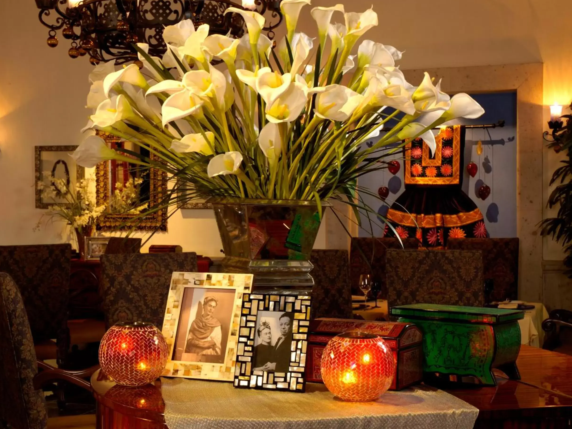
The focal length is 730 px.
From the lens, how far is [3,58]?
7.55m

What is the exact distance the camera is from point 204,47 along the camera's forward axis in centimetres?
139

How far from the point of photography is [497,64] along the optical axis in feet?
22.4

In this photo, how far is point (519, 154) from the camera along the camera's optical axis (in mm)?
6826

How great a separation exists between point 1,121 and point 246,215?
6754 millimetres

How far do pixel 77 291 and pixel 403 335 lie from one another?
15.7 ft

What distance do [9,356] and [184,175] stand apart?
1315 millimetres

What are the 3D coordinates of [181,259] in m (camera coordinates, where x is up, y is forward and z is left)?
(-0.23, 3.73, 0.54)

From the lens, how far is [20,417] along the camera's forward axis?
2441 mm

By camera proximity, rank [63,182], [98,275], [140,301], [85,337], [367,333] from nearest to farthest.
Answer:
[367,333]
[140,301]
[85,337]
[98,275]
[63,182]

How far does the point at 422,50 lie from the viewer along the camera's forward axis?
22.7 feet

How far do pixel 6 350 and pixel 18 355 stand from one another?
8cm

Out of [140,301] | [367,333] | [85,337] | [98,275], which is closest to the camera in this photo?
[367,333]

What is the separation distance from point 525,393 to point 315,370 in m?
0.42

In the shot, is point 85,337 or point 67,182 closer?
point 85,337

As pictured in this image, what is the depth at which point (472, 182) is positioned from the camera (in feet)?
28.9

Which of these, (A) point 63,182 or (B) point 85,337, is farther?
(A) point 63,182

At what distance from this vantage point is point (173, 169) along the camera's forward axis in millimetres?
1629

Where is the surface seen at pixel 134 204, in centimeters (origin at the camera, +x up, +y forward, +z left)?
(2, 154, 32)

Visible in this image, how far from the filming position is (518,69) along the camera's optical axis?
678cm

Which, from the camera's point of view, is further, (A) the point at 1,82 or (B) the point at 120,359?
(A) the point at 1,82

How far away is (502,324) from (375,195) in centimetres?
38

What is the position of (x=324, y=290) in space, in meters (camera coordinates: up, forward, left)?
(-0.47, 4.52, -0.24)
